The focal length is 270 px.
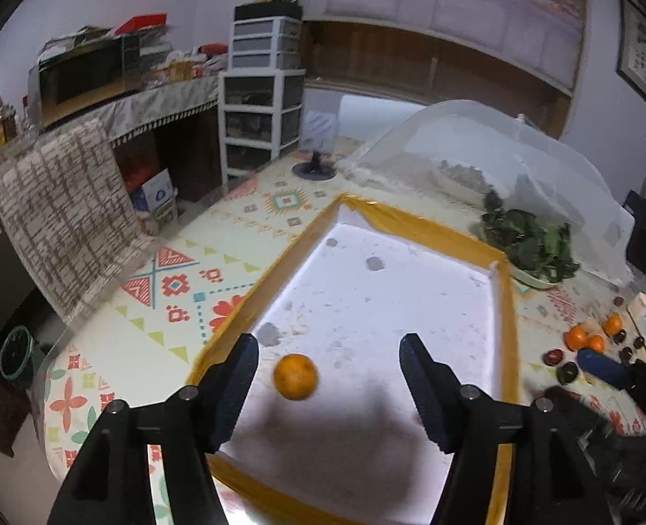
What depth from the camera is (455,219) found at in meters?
0.412

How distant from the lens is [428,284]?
11.35 inches

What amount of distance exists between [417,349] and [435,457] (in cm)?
13.3

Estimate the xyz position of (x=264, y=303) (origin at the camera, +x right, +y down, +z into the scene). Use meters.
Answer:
(-0.052, 0.036, 0.233)

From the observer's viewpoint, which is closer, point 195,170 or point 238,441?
point 238,441

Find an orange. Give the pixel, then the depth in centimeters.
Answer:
[295, 375], 17.0 centimeters

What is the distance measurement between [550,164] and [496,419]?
2.082 feet

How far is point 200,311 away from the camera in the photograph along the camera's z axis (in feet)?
0.780

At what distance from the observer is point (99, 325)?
0.203 metres

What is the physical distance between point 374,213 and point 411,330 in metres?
0.158

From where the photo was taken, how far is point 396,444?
161mm

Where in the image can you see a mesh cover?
[487,154]

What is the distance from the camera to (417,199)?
17.42 inches

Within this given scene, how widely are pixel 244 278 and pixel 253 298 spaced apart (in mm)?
72

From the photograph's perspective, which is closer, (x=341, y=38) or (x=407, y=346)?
(x=407, y=346)

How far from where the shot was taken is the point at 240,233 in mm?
330

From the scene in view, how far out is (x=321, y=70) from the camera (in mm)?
1336

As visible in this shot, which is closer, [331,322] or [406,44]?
[331,322]

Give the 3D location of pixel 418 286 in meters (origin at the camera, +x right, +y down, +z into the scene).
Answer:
(0.105, 0.026, 0.285)
